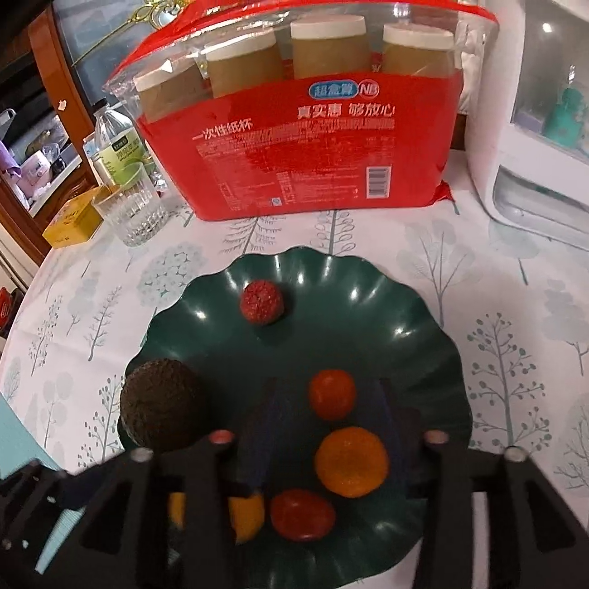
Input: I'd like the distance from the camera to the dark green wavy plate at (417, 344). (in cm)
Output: Somewhere near 17.3 cm.
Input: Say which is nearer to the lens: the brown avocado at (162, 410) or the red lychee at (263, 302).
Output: The brown avocado is closer to the camera.
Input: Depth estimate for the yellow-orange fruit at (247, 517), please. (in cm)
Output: Around 11.0 cm.
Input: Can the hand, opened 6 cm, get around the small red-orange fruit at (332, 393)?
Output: yes
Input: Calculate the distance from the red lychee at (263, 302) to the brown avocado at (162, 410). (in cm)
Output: Around 9.9 cm.
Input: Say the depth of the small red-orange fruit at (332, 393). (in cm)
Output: The small red-orange fruit at (332, 393) sits about 14.9 cm away.
